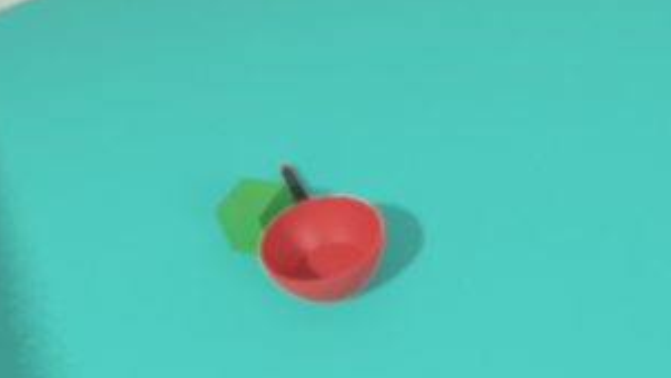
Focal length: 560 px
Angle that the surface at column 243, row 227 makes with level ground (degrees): 89 degrees
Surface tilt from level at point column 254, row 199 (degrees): 1 degree
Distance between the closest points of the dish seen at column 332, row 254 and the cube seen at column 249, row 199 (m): 0.007 m
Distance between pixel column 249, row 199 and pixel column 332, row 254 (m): 0.069 m
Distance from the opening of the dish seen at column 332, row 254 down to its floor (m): 0.031 m
